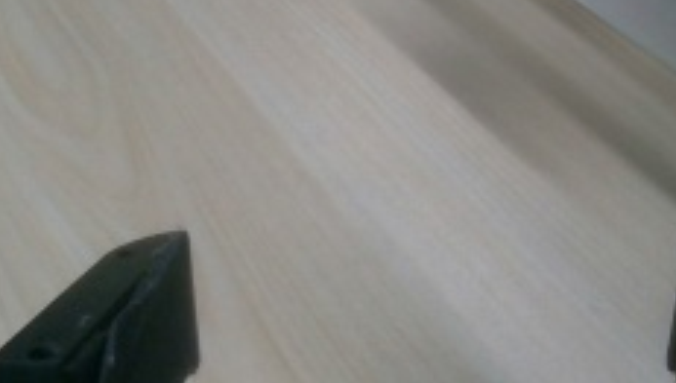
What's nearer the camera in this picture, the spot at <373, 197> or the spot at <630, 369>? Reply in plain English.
The spot at <630, 369>, it seems.
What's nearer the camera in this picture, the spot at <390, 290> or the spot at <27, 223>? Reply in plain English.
The spot at <390, 290>, it seems.
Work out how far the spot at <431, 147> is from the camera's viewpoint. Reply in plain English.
Approximately 0.188 meters.
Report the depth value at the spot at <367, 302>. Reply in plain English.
About 0.166 meters from the camera.
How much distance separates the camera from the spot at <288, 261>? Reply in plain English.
It's roughly 0.175 meters from the lens.
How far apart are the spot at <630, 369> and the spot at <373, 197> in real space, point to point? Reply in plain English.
Just about 0.081 meters.
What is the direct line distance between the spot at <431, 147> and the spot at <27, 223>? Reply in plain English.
I'd say 0.122 meters.
